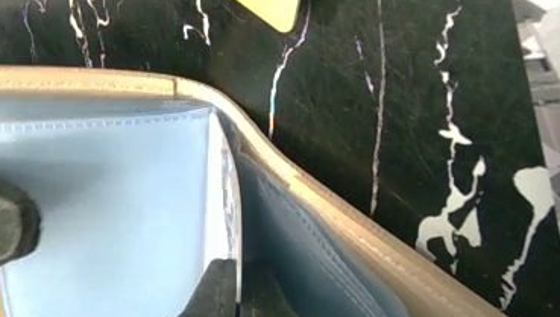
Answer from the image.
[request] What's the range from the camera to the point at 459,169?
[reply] 10.6 cm.
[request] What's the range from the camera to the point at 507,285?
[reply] 10.7 cm.
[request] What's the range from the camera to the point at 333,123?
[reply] 12.5 cm.
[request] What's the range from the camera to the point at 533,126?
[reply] 9.4 cm.
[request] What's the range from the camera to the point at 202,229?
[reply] 16.0 cm.
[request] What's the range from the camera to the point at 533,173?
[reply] 9.7 cm.
